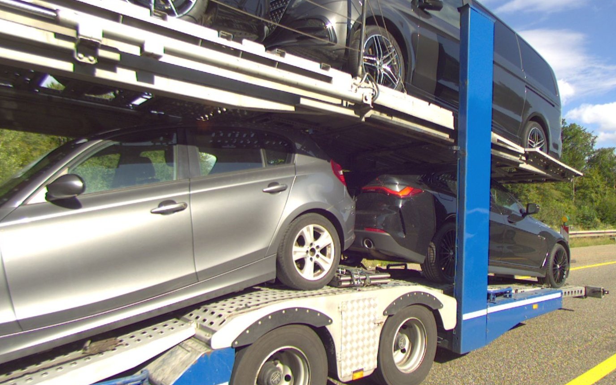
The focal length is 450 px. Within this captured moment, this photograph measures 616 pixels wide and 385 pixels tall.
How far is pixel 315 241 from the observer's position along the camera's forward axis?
3.71 m

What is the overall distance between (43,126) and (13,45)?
6.87 ft

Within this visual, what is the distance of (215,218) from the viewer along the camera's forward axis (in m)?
3.07

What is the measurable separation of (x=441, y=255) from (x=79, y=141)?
373 centimetres

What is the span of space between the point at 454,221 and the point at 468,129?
971 mm

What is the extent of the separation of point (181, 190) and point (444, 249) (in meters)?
3.09

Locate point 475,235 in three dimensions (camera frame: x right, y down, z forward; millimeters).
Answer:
(1678, 414, 4387)

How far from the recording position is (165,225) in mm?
2848

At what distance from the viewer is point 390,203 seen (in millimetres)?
4446

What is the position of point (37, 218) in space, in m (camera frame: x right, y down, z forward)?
(-1.46, 0.14, 2.46)

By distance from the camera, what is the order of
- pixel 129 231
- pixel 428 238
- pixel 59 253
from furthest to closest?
pixel 428 238 → pixel 129 231 → pixel 59 253

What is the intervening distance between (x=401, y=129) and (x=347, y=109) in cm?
75

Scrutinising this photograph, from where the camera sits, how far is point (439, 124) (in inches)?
172

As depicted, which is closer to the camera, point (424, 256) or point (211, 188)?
point (211, 188)

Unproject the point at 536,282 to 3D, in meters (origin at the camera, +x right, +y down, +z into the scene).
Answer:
(3.19, 1.21, 6.02)

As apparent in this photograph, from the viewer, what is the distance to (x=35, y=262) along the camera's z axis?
95.2 inches

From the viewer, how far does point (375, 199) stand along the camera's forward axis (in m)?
4.58

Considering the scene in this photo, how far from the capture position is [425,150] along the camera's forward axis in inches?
243

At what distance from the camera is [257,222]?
10.7ft

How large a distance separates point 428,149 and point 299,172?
294 centimetres

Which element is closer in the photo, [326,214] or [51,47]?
[51,47]

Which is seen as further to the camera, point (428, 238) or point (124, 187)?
point (428, 238)

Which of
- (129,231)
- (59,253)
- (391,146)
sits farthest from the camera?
(391,146)
